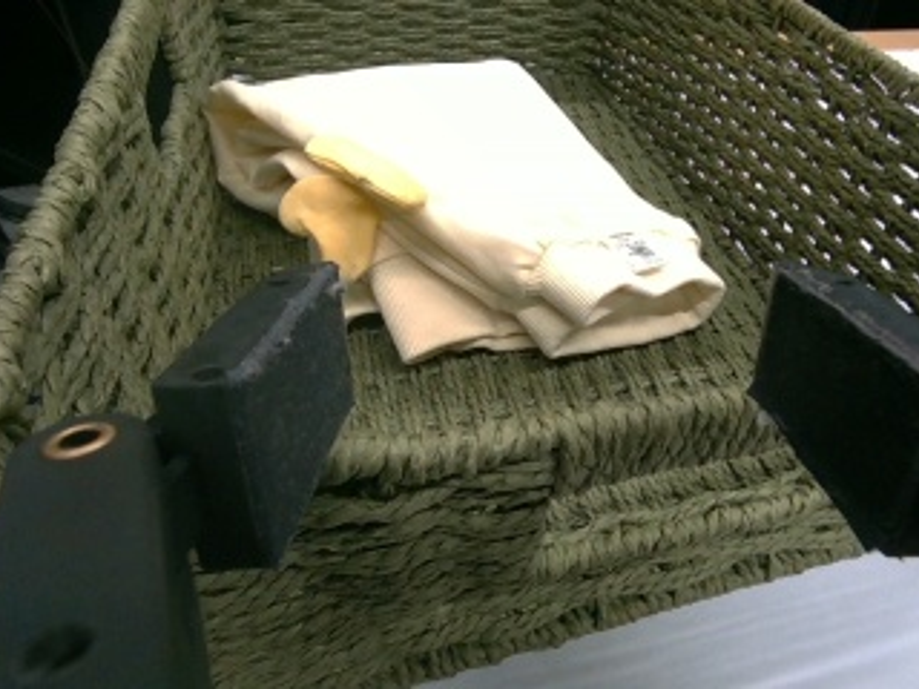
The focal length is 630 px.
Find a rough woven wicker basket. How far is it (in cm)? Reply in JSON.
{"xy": [555, 449], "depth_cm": 10.8}
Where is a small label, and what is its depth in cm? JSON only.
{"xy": [630, 245], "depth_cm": 24.6}
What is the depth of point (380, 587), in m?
0.130
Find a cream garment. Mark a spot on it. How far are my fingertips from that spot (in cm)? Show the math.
Where the fingertips would meet: at (550, 317), depth: about 10.8 cm
Cream garment: at (538, 236), depth: about 22.4 cm
Ahead = object depth - fingertip depth = 22.4 - 10.8 = 11.6 cm
Right of the fingertips: about 0.1 cm
Down from the fingertips: about -3.4 cm
Distance = sqrt(ahead^2 + right^2 + down^2) = sqrt(11.6^2 + 0.1^2 + (-3.4)^2) = 12.1 cm
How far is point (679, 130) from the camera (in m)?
0.356
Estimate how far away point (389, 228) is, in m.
0.240
